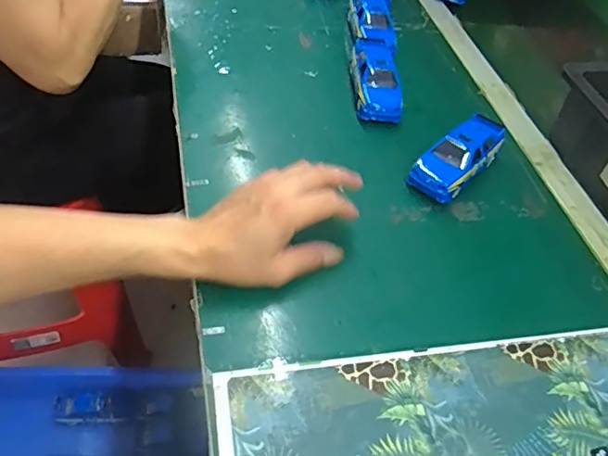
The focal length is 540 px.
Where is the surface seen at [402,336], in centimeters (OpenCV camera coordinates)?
(8.3, 9.2, 45.0)

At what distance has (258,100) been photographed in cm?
63.7

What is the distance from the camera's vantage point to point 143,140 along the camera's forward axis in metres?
0.81

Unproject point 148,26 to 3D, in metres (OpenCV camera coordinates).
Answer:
(-0.309, -0.402, 1.068)

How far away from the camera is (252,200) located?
434 mm

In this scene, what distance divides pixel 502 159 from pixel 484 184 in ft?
0.18

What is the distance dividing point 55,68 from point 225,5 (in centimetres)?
27.0

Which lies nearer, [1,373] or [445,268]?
[445,268]

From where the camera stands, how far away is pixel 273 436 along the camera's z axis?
0.38 metres

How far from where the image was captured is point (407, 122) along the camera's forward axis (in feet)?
2.12

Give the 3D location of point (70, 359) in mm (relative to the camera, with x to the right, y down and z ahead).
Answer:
(-448, 252, 1030)

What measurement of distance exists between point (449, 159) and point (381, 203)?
0.09 meters

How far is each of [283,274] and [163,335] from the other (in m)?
0.92

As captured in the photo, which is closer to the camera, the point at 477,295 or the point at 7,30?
the point at 477,295

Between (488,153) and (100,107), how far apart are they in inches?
21.74

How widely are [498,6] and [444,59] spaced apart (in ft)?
1.50

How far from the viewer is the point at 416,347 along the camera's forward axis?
44.6 centimetres

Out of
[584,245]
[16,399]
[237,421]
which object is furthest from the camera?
[16,399]

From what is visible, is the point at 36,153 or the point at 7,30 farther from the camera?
the point at 36,153

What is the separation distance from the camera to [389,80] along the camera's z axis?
638 millimetres

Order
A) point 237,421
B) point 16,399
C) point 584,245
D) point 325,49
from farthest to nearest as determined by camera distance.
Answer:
1. point 16,399
2. point 325,49
3. point 584,245
4. point 237,421

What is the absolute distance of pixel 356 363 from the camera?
16.88 inches

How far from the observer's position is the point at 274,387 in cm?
40.6
